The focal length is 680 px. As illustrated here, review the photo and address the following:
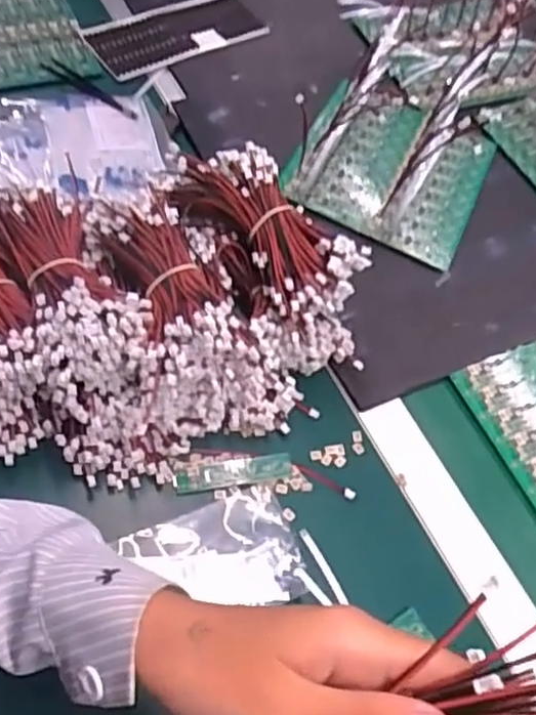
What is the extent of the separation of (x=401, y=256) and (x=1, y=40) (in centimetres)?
45.2

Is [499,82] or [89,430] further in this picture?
[499,82]

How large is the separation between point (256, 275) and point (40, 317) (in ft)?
0.633

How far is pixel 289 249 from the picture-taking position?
50.7 centimetres

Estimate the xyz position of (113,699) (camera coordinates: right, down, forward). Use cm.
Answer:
(-5.7, 12.5, 24.4)

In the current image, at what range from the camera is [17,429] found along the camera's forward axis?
0.450 meters

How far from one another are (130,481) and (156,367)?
9.8cm

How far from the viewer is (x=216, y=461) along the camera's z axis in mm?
497

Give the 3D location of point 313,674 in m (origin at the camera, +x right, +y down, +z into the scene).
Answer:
(0.015, 0.105, 0.226)

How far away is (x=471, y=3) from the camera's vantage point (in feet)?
2.688

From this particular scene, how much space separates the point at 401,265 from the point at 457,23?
1.283 ft

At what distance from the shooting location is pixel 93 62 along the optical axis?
0.692 meters

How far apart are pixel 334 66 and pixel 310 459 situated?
1.464 feet

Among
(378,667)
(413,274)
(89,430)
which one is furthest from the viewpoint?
(413,274)

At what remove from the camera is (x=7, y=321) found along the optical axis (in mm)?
449

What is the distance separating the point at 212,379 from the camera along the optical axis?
1.537 ft

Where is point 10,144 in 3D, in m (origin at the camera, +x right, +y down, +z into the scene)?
(-0.226, -0.187, 0.589)

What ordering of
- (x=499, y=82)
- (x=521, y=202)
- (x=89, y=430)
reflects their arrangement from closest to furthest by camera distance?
1. (x=89, y=430)
2. (x=521, y=202)
3. (x=499, y=82)

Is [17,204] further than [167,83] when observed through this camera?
No

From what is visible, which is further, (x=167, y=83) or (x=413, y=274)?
(x=167, y=83)

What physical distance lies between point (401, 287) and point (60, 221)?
296mm

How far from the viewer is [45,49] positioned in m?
0.686

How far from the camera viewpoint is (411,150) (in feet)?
2.255
